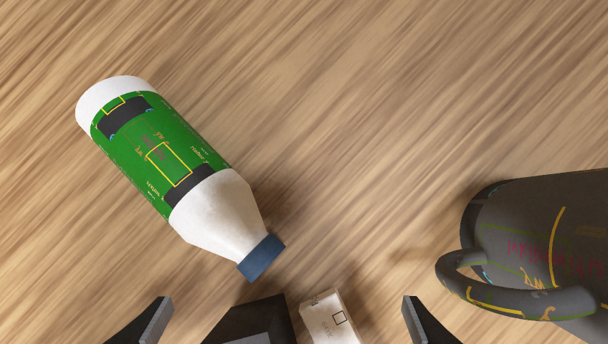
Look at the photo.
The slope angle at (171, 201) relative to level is 17°.
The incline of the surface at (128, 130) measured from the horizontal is 7°.
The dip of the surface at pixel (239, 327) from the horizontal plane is 90°.
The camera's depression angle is 83°.
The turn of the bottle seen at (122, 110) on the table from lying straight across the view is 44°.
